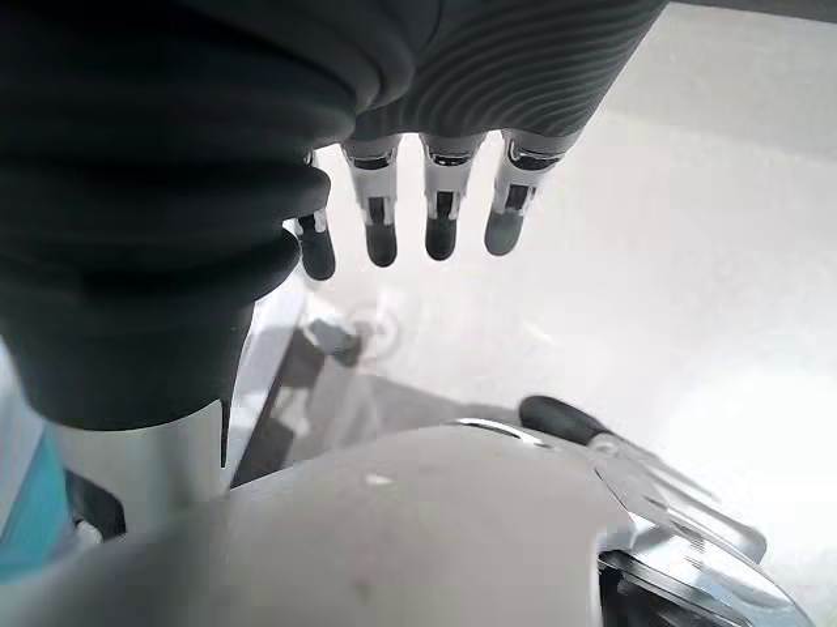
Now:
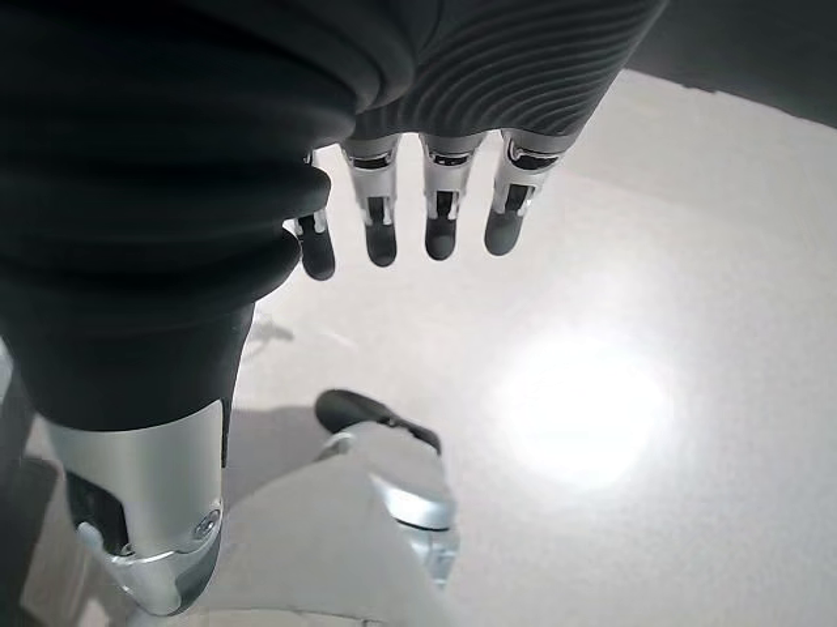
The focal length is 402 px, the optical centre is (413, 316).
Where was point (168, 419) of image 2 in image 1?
on the gripper
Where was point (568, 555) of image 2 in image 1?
out of view
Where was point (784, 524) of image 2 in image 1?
out of view
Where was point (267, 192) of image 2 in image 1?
on the gripper
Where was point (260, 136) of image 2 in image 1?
on the gripper
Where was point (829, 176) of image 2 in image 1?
out of view
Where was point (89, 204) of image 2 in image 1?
on the gripper
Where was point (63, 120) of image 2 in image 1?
on the gripper
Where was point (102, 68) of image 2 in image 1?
on the gripper
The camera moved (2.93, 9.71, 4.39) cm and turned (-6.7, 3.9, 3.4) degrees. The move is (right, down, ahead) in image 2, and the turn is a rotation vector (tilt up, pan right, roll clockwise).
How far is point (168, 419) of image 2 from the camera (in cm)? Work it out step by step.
In image 1: it moves with the camera, so can't triangulate
Estimated depth ≈ 5.4 cm
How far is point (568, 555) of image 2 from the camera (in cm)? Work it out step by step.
In image 1: out of view, so can't triangulate
Estimated depth ≈ 55.3 cm
